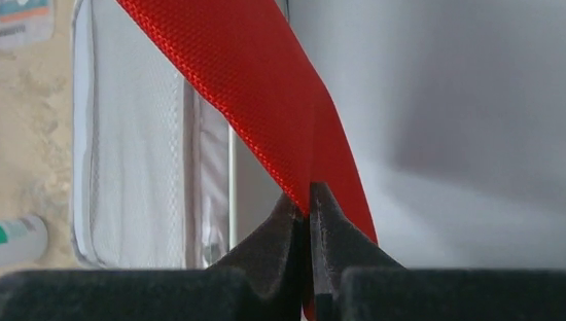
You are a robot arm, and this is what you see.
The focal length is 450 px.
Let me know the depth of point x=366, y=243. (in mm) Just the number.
91
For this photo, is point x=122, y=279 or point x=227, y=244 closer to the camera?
point x=122, y=279
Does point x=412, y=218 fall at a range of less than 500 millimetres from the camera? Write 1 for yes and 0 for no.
1
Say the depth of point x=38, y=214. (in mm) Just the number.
457
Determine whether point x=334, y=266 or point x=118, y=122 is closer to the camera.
point x=334, y=266
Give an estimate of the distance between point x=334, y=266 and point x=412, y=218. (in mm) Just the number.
220
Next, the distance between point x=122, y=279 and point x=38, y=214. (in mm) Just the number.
481
